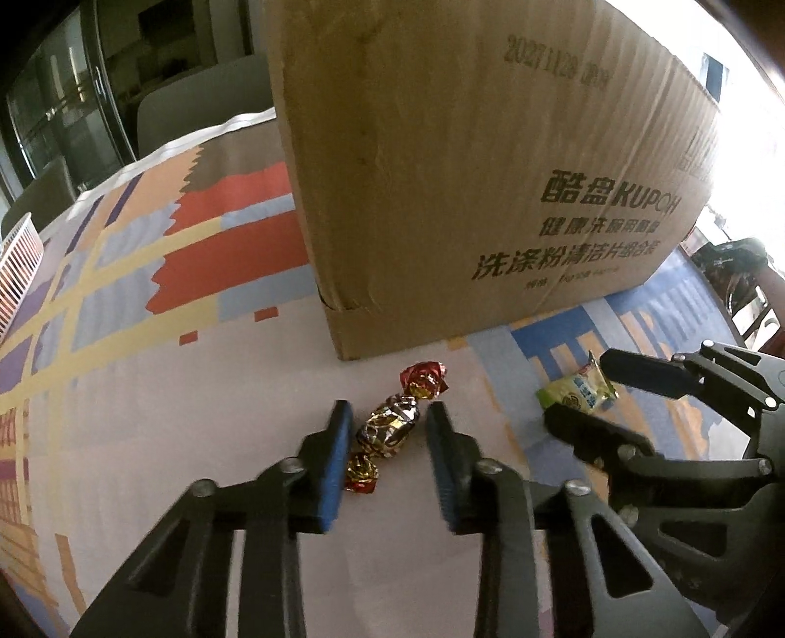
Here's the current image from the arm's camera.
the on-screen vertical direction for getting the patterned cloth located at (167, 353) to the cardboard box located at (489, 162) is up
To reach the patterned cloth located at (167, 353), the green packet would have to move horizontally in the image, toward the left.
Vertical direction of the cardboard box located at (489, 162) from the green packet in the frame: up
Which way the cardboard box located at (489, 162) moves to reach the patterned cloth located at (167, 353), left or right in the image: left.
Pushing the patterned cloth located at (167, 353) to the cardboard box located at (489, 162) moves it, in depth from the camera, closer
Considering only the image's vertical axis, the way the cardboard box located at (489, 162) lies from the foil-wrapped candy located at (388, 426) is up.
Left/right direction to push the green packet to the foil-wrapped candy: left.
